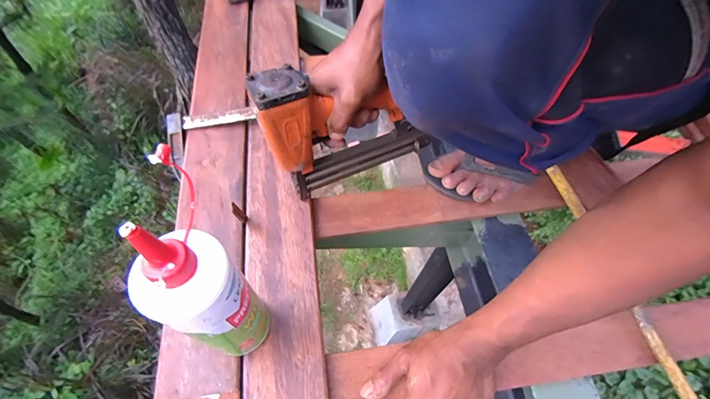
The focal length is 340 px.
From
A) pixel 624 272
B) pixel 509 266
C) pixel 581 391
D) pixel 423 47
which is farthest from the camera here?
pixel 509 266

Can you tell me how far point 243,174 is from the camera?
50.1 cm

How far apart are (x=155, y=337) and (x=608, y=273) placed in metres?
2.596

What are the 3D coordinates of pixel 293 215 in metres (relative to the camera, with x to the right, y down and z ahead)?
(-0.084, 0.022, 0.469)

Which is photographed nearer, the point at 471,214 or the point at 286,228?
the point at 286,228

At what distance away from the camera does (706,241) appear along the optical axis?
238 mm

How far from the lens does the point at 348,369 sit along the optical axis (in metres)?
0.391

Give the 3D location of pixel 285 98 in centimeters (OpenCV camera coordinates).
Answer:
(-6.9, -10.0, 34.0)

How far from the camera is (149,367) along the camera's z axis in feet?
6.170

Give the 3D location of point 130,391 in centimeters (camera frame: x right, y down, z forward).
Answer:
(-121.6, 103.9, 185.2)

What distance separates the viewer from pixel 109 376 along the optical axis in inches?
76.17

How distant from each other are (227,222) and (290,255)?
3.87 inches

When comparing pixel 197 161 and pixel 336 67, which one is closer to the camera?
pixel 336 67

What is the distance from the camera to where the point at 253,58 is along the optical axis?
0.630 meters

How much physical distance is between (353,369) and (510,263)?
0.258 m

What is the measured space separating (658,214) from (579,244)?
59mm

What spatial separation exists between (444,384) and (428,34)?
1.082ft

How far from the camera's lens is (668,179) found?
253 millimetres

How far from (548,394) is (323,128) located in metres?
0.404

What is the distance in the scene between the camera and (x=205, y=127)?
1.775 ft

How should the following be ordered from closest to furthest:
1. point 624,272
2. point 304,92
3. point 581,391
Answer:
point 624,272 → point 304,92 → point 581,391

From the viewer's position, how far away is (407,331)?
230.4 cm
